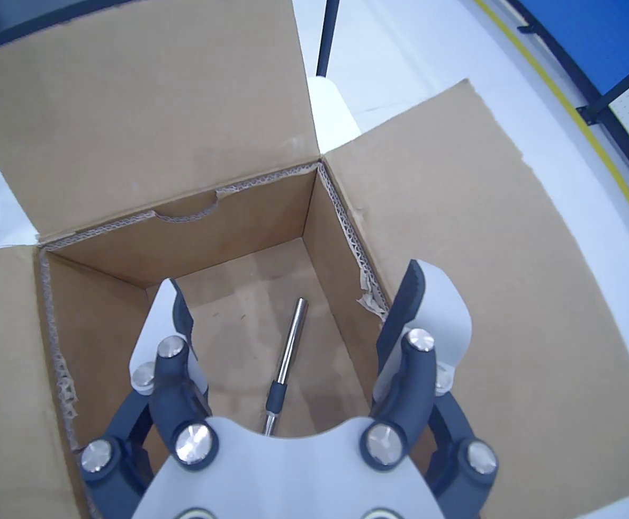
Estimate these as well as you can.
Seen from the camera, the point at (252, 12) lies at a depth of 15.9 centimeters.
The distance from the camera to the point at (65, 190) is 16.2 centimeters.
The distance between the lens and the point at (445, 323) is 8.6 centimeters.
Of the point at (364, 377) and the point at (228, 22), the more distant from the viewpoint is the point at (364, 377).
